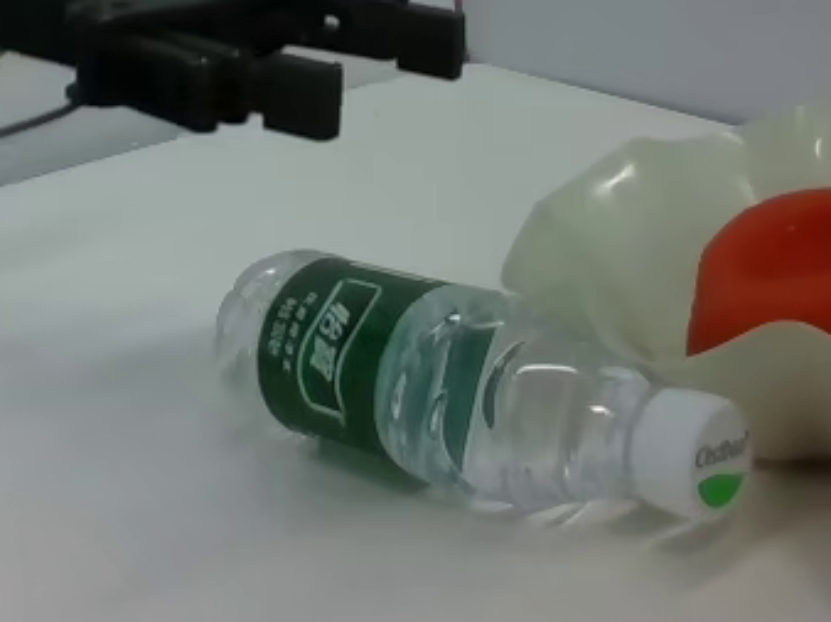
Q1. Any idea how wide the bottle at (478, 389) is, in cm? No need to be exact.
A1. Around 6 cm, I'd say.

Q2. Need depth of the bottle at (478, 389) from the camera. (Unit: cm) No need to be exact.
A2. Around 42 cm.

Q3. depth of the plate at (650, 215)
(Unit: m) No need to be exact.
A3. Roughly 0.54 m from the viewpoint.

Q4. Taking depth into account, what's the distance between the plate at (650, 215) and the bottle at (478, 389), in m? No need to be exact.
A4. ~0.15 m

